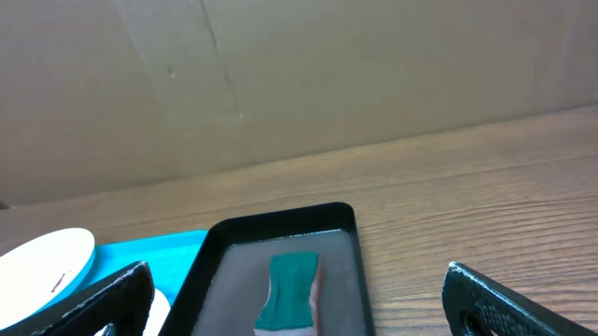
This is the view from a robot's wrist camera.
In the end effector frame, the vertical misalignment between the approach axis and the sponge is 15 centimetres down.
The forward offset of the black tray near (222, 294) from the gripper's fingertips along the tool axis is 18 centimetres.
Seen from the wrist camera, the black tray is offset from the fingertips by 8 centimetres to the left.
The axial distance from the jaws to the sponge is 11 centimetres.
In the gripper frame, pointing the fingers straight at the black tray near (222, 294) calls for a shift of 8 centimetres to the left and 20 centimetres down.
